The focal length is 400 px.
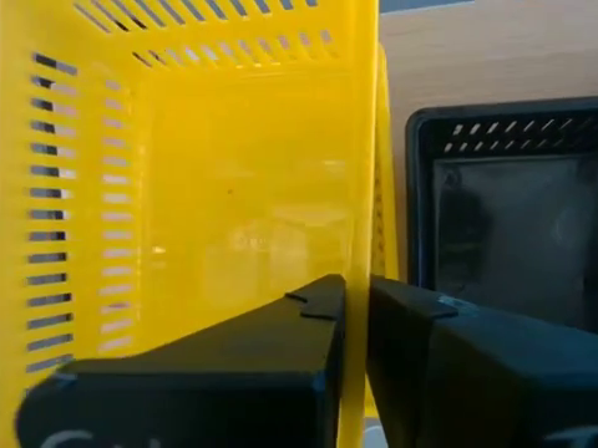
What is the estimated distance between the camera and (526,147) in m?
0.193

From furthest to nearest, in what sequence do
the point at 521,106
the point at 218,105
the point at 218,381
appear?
the point at 218,105, the point at 521,106, the point at 218,381

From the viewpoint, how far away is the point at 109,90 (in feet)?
0.621

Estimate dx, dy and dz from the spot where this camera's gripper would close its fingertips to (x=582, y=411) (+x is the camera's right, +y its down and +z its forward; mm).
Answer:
(13, -3, -74)

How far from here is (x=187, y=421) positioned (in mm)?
36

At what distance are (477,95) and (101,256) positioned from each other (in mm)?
203

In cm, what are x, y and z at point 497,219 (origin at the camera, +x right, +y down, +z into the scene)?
(10.4, -0.2, 20.8)

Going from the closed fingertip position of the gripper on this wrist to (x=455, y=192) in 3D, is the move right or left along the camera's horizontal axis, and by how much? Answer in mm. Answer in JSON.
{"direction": "right", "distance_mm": 70}

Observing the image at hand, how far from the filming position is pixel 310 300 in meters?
0.073

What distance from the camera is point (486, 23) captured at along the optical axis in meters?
0.206

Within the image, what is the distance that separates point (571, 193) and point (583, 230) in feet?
0.066

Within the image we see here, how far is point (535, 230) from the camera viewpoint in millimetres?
204

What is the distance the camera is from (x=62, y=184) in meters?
0.165

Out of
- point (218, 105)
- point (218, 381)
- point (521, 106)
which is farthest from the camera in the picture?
point (218, 105)

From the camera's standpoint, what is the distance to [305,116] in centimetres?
18.9

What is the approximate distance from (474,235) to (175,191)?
0.157 metres

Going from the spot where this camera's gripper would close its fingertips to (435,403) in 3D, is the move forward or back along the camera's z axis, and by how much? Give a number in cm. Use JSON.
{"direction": "back", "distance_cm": 5.6}

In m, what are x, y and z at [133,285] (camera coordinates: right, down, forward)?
(-0.081, 0.030, 0.200)

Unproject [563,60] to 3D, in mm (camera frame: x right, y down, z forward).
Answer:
(134, -83, 199)

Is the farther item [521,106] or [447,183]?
[447,183]

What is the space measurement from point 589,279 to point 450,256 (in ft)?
0.226

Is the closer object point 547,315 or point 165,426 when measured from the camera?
point 165,426

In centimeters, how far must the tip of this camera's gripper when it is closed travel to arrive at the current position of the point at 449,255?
12.8

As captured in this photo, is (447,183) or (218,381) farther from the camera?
(447,183)

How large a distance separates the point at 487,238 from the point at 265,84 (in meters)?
0.138

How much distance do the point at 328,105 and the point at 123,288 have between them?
0.131 meters

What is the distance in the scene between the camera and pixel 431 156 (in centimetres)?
19.9
